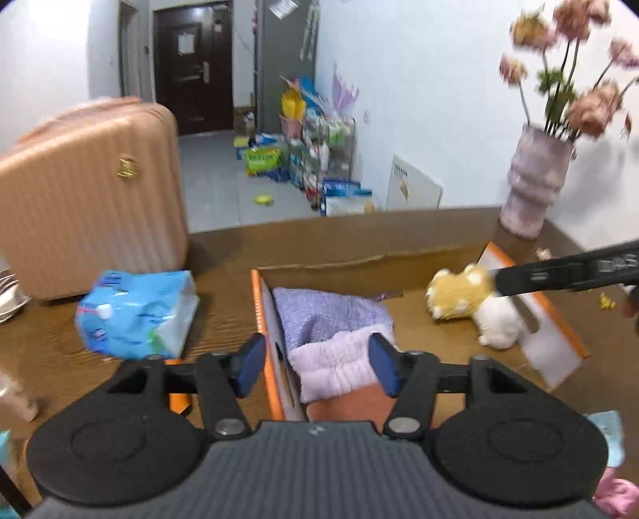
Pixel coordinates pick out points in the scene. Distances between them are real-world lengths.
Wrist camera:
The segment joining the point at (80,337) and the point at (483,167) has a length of 117 cm.
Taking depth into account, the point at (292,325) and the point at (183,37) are 464 cm apart.
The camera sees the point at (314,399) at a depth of 24 cm.
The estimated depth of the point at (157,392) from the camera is 7 cm.
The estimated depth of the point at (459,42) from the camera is 80 cm.
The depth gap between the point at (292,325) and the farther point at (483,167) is 61 cm.
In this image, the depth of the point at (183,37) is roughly 296 cm.
